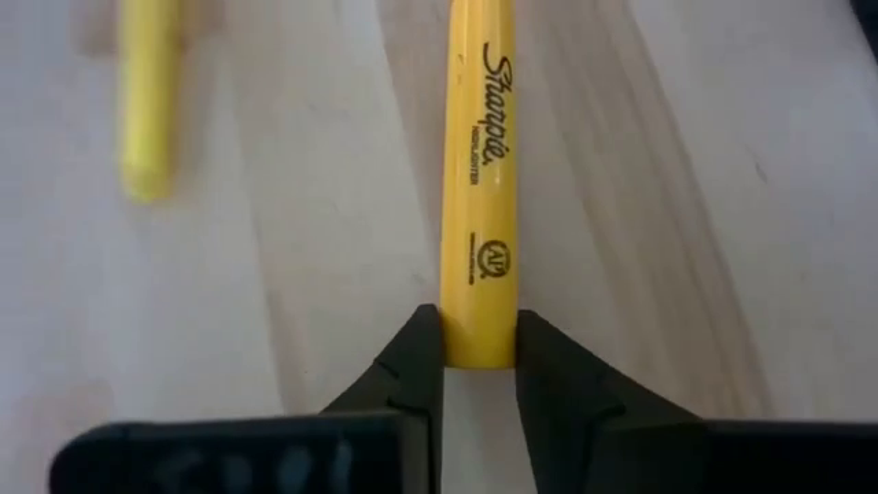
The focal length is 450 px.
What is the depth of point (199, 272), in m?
0.113
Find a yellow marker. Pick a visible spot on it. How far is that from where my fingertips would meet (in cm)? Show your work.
Where the fingertips would meet: pixel (484, 328), depth ≈ 11.0 cm
Yellow marker: pixel (480, 235), depth ≈ 10.1 cm
Ahead = object depth - fingertip depth = 10.1 - 11.0 = -0.9 cm
Right of the fingertips ≈ -0.2 cm
Down from the fingertips ≈ -2.3 cm
Distance = sqrt(ahead^2 + right^2 + down^2) = sqrt((-0.9)^2 + (-0.2)^2 + (-2.3)^2) = 2.5 cm
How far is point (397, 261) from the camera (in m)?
0.113
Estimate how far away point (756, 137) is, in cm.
11.9
